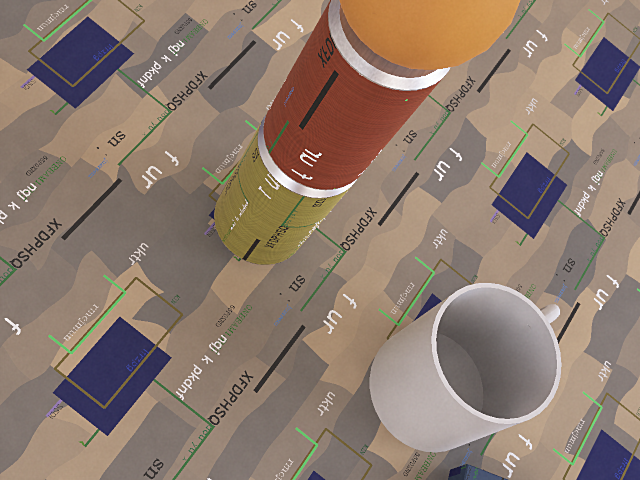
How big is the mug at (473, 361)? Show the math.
True size ~ 12.9 cm
Edges: (372, 400), (553, 331)
Size in the image = sqrt((553 - 372)**2 + (400 - 331)**2) = 194 px
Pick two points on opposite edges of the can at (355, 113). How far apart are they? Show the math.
True size ~ 6.4 cm
Edges: (288, 74), (393, 136)
Size in the image = sqrt((393 - 288)**2 + (136 - 74)**2) = 122 px
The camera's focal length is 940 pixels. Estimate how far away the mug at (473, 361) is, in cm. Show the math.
Distance from the camera = focal length * true size / size in the image = 940 * 12.9 / 194 = 62.5 cm
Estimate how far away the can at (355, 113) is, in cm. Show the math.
Distance from the camera = focal length * true size / size in the image = 940 * 6.4 / 122 = 49.3 cm
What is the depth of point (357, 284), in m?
0.666
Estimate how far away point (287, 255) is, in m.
0.638
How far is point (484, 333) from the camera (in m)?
0.639
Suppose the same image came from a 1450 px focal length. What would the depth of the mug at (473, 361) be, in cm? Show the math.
Distance from the camera = focal length * true size / size in the image = 1450 * 12.9 / 194 = 96.4 cm
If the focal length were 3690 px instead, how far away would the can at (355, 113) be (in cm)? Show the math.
Distance from the camera = focal length * true size / size in the image = 3690 * 6.4 / 122 = 193.6 cm
